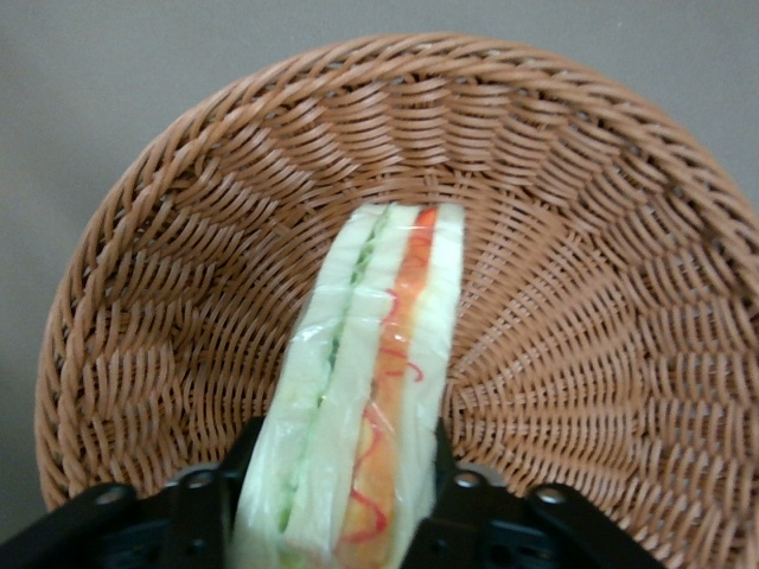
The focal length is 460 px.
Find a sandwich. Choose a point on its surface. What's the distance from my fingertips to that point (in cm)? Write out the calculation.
Where the fingertips would meet: pixel (348, 437), depth ≈ 16.3 cm
Sandwich: pixel (374, 355), depth ≈ 14.7 cm
Ahead = object depth - fingertip depth = 14.7 - 16.3 = -1.6 cm
Right of the fingertips ≈ 0.9 cm
Down from the fingertips ≈ -3.2 cm
Straight-line distance = √(ahead² + right² + down²) = √((-1.6)² + 0.9² + (-3.2)²) = 3.7 cm
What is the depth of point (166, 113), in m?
0.215
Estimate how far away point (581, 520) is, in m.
0.097
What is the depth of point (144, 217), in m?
0.170
